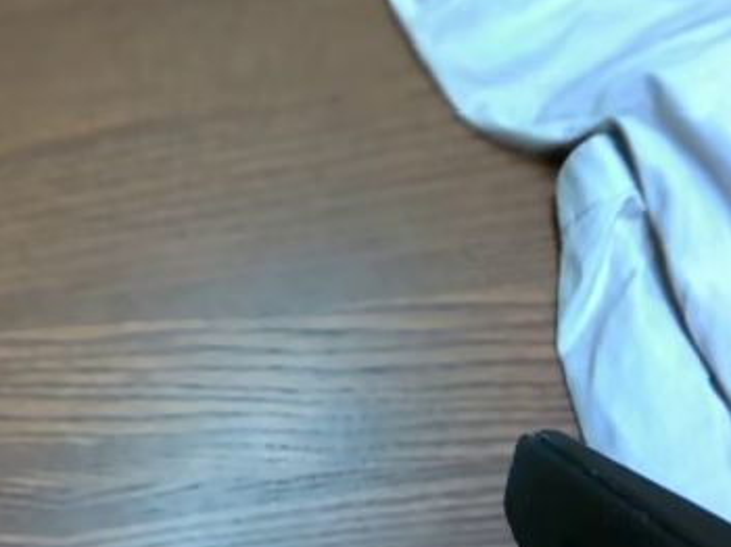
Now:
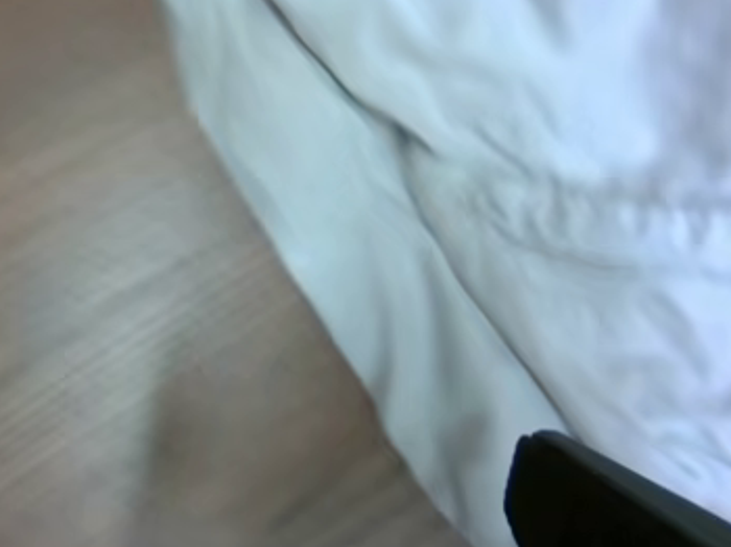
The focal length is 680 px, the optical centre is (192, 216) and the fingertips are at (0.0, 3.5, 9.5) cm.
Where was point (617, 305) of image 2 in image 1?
out of view
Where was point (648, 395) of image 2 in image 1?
out of view
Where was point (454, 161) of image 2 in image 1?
out of view
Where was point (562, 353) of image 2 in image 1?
out of view
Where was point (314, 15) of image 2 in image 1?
[710, 312]
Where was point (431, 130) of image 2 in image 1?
out of view
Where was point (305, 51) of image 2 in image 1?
[688, 339]
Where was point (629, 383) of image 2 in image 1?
out of view
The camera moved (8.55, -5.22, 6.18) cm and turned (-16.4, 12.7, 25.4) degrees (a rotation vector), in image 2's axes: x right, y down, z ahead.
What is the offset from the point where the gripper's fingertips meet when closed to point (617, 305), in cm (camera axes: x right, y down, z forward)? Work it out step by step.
Same point in image 1: out of view, so can't triangulate
Depth ≈ 22.6 cm
Right of the camera ≈ 14.3 cm
Down from the camera ≈ 3.0 cm
From the fingertips = (right, down, depth) − fingertips = (14.3, 3.0, 22.6) − (0.0, 3.5, 9.5) = (14.3, -0.5, 13.1) cm
Between the fingers? no
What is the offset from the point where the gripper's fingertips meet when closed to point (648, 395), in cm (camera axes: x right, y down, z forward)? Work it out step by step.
Same point in image 1: out of view, so can't triangulate
Depth ≈ 22.2 cm
Right of the camera ≈ 15.1 cm
Down from the camera ≈ 5.9 cm
From the fingertips = (right, down, depth) − fingertips = (15.1, 5.9, 22.2) − (0.0, 3.5, 9.5) = (15.1, 2.4, 12.7) cm
Between the fingers? no
